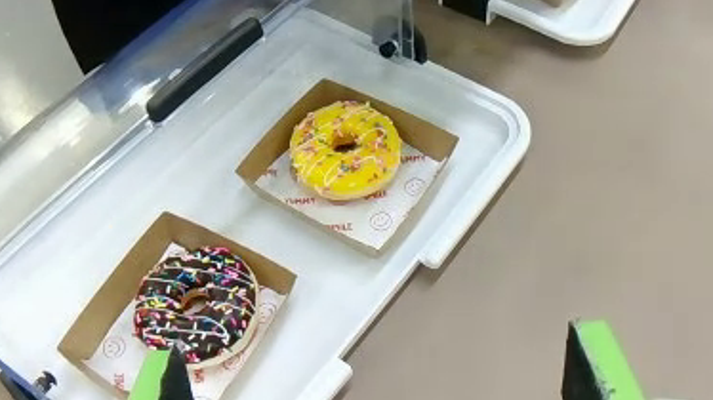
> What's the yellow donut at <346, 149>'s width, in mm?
92 mm, roughly.
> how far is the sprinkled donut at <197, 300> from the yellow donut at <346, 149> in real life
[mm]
roughly 182 mm
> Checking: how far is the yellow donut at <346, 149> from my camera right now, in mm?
The depth is 580 mm.
